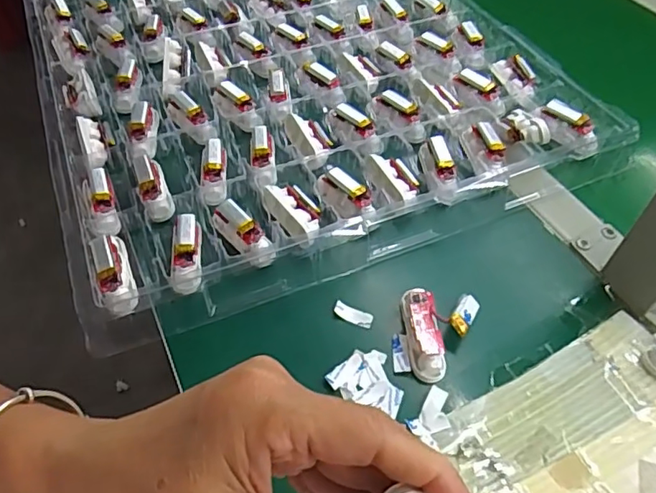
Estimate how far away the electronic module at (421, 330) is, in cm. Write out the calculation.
Edges: (414, 288), (432, 384)
Physical size ≈ 6.4 cm
Apparent size = √((432 - 414)² + (384 - 288)²) = 98 px
Focal length ≈ 550 px
Depth = focal length × physical size / apparent size = 550 × 6.4 / 98 = 35.9 cm
